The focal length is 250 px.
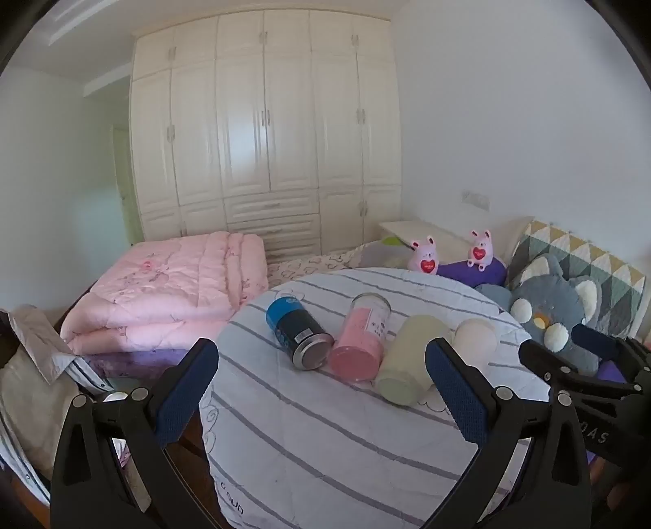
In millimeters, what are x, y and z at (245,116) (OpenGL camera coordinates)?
(-583, 1194, -1669)

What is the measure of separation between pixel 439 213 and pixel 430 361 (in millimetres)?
1872

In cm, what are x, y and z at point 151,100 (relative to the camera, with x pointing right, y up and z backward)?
(-139.8, 139.2, -137.6)

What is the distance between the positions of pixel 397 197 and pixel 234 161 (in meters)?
1.477

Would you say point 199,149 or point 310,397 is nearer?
point 310,397

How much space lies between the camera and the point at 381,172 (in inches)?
82.13

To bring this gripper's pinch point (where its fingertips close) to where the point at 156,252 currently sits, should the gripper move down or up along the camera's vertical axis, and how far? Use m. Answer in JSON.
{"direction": "up", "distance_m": 0.125}

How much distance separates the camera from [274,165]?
188.7 centimetres

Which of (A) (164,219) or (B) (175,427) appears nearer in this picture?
(B) (175,427)

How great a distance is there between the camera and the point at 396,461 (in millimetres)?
191

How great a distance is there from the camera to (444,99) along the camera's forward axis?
1304mm

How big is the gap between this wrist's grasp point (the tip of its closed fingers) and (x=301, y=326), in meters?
0.203

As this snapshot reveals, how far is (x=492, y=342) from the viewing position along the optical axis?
0.880 feet

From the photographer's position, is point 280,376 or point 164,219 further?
point 164,219

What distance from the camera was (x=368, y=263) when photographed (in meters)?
1.447

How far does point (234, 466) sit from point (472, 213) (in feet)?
5.472

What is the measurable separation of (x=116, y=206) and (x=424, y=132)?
3769 mm

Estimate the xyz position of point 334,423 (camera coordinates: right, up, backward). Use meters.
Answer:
(0.017, -0.176, -0.244)

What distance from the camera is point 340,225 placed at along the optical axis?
2.195 metres

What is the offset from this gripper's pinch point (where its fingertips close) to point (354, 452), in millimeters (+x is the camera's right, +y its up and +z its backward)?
(37, -157, -76)

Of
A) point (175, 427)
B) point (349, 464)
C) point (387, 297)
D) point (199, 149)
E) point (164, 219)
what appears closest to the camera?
point (175, 427)

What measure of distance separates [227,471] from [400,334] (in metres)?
0.261

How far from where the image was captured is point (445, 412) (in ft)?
0.774

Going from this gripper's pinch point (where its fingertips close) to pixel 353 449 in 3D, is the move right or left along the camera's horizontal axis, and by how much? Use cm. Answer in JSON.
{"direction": "right", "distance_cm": 3.6}

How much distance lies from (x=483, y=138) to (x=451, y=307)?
1.293 m

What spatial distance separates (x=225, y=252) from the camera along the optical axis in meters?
1.290

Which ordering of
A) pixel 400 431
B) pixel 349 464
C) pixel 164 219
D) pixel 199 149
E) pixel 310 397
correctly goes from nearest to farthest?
pixel 349 464
pixel 400 431
pixel 310 397
pixel 199 149
pixel 164 219
